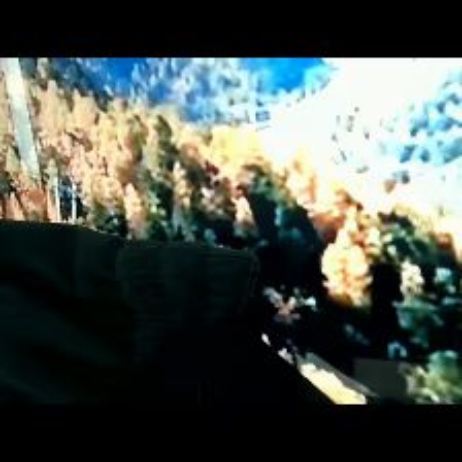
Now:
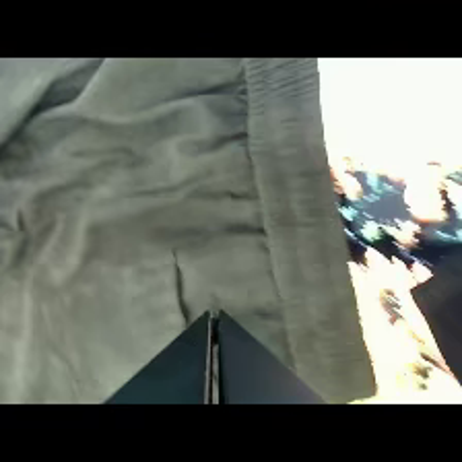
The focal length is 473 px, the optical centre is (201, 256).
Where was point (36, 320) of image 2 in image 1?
out of view
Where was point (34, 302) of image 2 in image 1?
out of view
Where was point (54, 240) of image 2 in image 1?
out of view
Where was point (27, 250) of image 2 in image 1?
out of view
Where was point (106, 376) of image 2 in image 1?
out of view
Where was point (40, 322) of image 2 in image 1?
out of view
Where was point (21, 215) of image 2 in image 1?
out of view
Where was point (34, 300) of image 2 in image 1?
out of view
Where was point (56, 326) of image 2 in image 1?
out of view
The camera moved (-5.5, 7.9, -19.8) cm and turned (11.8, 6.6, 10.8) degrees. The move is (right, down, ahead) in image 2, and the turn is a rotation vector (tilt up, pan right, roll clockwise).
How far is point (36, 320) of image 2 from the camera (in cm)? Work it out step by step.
Same point in image 1: out of view, so can't triangulate
Depth by eye ~ 45.5 cm
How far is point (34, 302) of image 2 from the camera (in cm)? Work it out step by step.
Same point in image 1: out of view, so can't triangulate
Depth by eye ~ 45.3 cm
